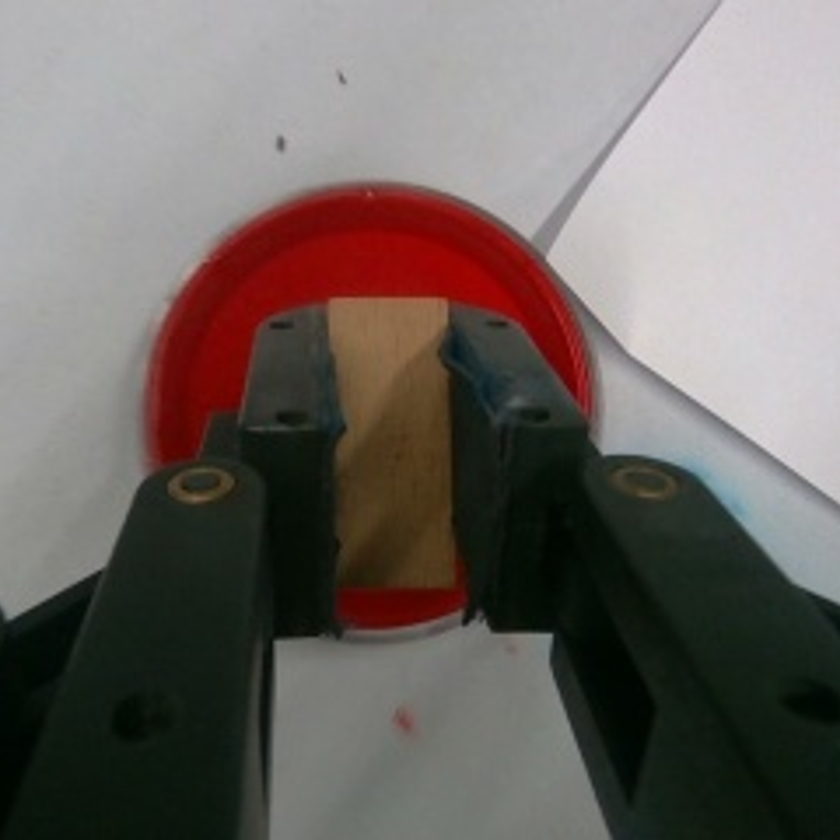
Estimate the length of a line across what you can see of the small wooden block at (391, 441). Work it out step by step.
True span ~ 3.9 cm
Edge pixels: (387, 297), (396, 584)
Span in pixels = sqrt((396 - 387)**2 + (584 - 297)**2) = 287 px
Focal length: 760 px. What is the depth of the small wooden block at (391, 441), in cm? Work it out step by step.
Depth = focal length * true span / span in pixels = 760 * 3.9 / 287 = 10.3 cm
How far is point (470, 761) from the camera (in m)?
0.136
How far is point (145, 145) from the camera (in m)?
0.151
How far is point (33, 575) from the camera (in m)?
0.143
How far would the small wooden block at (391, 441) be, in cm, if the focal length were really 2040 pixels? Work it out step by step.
Depth = focal length * true span / span in pixels = 2040 * 3.9 / 287 = 27.7 cm
